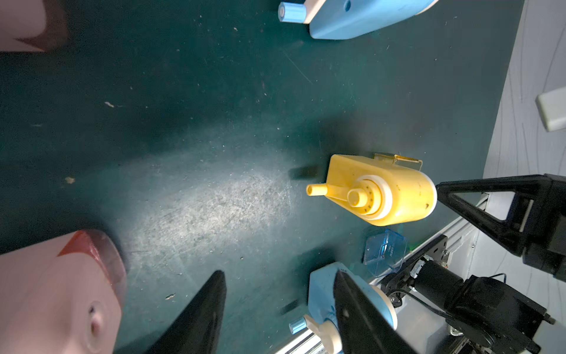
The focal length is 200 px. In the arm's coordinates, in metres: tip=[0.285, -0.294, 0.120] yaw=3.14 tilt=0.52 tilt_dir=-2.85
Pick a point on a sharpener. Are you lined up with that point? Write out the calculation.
Sharpener: pixel (398, 196)
Going straight down, the gripper lands at: (225, 197)
Gap right in the image ≈ 0.122 m
Gap up in the image ≈ 0.007 m
Image right, in the arm's axes = (cos(yaw), sin(yaw)) = (cos(3.14), sin(3.14)) = (-1.000, 0.002)
Image up, in the arm's axes = (-sin(yaw), cos(yaw)) = (-0.002, -1.000)
Move = gap right × image right + gap up × image up = 0.122 × (-1.000, 0.002) + 0.007 × (-0.002, -1.000) = (-0.122, -0.007) m
Target = tip + move = (0.285, -0.294) + (-0.122, -0.007) = (0.163, -0.301) m
Distance to move = √((-0.122)² + (-0.007)²) = 0.122 m
Lined up (within 0.02 m)? 0.122 ≥ 0.02, so no
